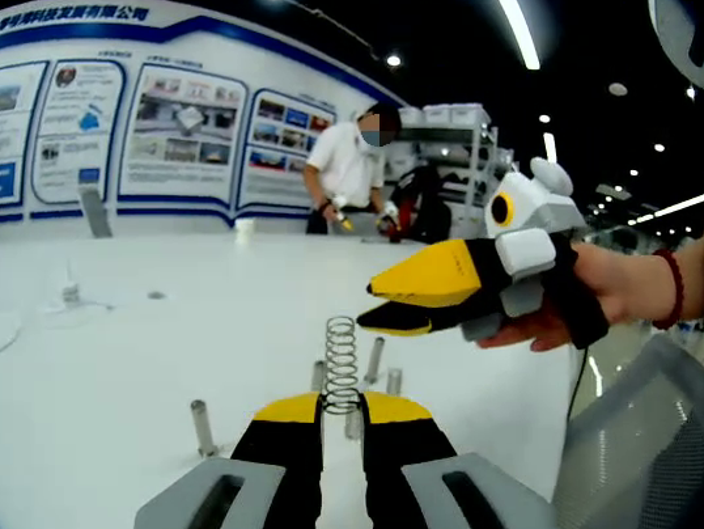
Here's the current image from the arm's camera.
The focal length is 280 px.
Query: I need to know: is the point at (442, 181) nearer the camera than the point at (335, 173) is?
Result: No
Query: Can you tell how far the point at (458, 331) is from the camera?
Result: Around 1.6 ft
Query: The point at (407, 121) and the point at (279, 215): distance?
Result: Around 5.2 ft
